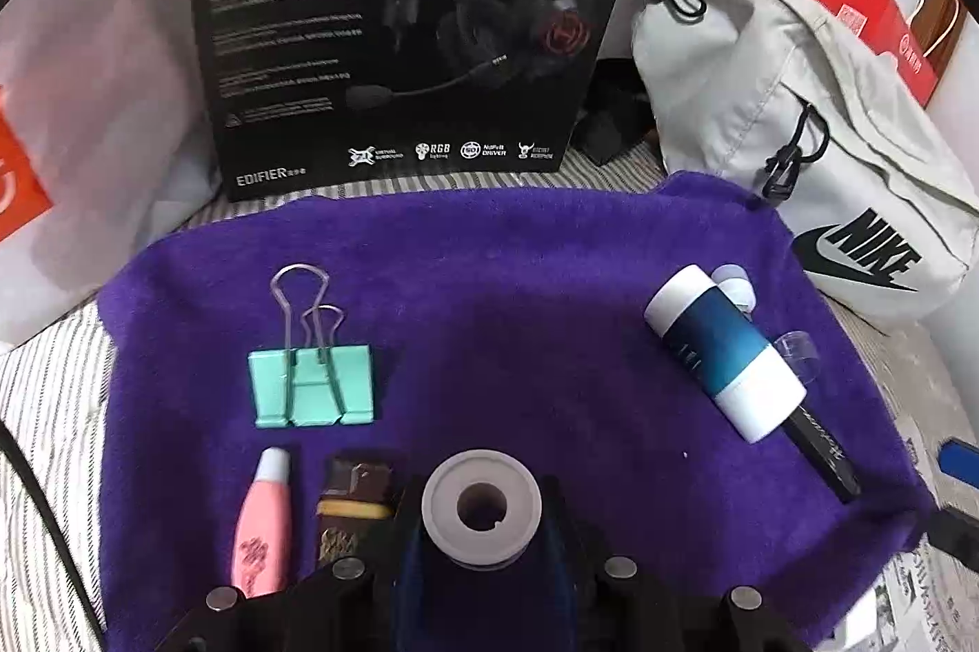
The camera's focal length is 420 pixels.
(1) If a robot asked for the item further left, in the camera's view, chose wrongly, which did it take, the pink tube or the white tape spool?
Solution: the white tape spool
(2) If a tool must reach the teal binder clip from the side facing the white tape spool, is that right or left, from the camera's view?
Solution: right
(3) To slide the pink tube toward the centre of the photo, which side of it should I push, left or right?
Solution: left
